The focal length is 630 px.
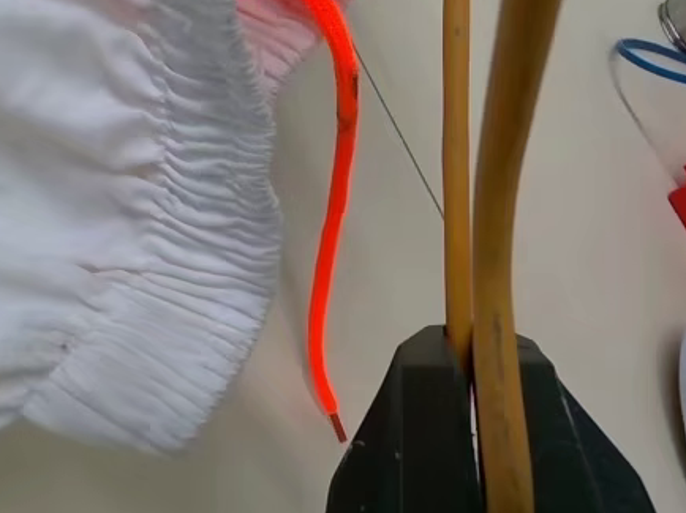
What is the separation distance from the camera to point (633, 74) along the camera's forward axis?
1.390 feet

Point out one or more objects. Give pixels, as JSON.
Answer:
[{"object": "wire hanger", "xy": [506, 147]}]

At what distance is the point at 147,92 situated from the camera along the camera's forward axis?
0.301 feet

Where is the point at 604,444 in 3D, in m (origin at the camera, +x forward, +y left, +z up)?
(0.065, -0.028, -0.020)

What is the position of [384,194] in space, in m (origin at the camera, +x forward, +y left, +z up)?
(0.250, -0.017, 0.024)

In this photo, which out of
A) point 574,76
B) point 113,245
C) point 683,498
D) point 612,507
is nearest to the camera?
point 612,507

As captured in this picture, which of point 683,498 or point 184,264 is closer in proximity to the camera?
point 184,264

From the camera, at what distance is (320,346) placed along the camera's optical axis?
201mm

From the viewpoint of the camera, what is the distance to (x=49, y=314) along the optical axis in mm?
92

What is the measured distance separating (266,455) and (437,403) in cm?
12.6

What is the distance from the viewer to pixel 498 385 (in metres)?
0.06

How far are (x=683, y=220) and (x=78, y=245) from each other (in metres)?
0.38

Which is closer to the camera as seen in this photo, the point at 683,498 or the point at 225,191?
the point at 225,191

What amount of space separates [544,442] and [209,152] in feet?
0.20

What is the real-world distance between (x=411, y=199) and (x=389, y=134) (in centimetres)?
3.0

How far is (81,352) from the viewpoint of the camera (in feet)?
0.31

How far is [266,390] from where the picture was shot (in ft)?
0.62

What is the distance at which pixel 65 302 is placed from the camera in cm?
9.3
